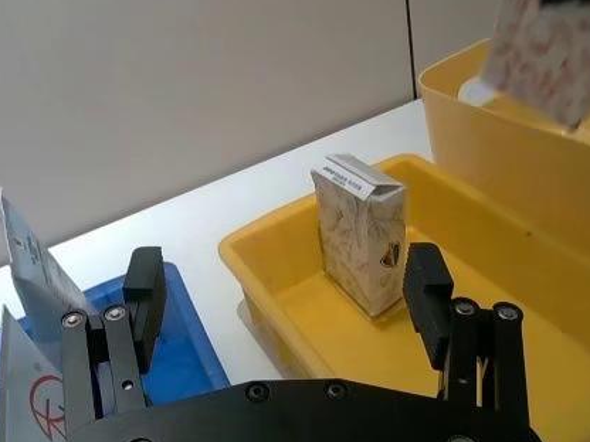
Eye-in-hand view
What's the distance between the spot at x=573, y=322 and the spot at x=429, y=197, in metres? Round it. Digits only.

0.15

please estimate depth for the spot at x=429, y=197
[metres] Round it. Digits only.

0.47

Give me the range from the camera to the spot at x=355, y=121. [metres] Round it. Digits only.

0.71

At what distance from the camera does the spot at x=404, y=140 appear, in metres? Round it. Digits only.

0.67

